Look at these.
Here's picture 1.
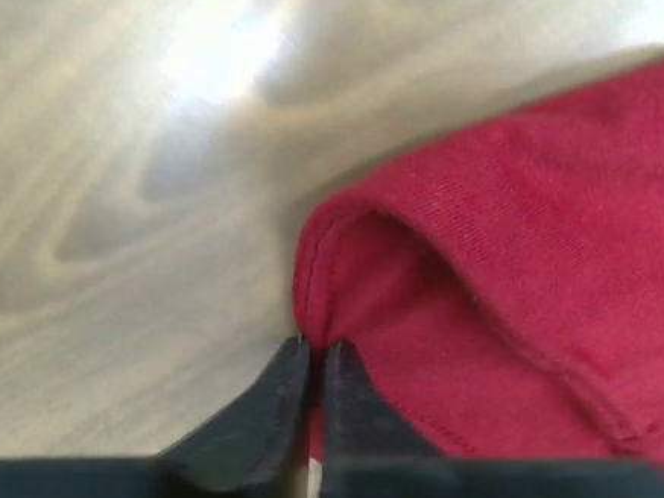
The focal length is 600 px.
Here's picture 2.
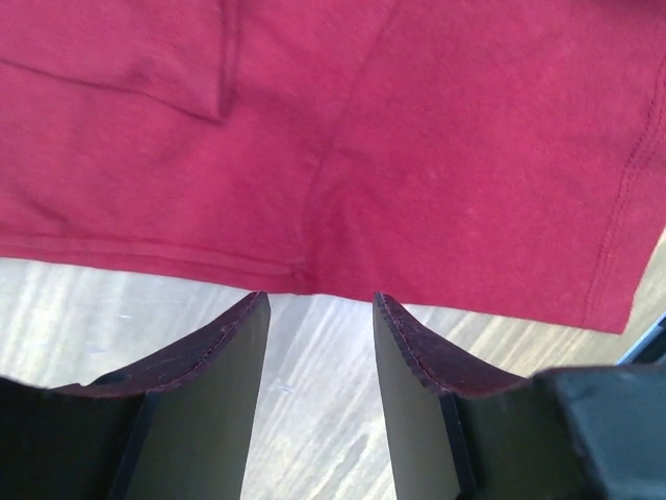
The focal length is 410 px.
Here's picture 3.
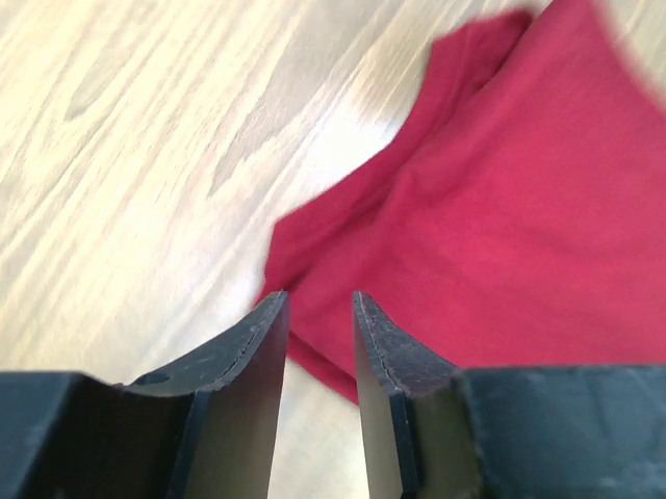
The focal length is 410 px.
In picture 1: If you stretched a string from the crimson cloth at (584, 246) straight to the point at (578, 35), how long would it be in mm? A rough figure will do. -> 44
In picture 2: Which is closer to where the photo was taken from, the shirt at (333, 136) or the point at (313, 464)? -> shirt at (333, 136)
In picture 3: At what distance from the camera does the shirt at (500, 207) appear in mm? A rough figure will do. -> 254
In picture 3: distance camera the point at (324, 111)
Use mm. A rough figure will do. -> 250
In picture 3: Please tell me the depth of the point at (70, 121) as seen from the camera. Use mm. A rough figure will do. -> 239
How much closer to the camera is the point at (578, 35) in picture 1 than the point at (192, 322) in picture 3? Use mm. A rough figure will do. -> 119
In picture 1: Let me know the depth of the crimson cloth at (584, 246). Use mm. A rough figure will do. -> 130
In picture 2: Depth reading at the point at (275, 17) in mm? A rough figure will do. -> 157
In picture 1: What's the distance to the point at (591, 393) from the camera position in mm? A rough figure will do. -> 141
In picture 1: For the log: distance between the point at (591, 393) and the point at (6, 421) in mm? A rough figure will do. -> 155
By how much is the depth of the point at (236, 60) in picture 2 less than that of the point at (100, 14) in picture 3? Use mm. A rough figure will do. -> 81
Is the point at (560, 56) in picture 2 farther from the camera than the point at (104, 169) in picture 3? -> No
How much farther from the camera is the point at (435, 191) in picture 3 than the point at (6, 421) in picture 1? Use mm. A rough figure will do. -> 83
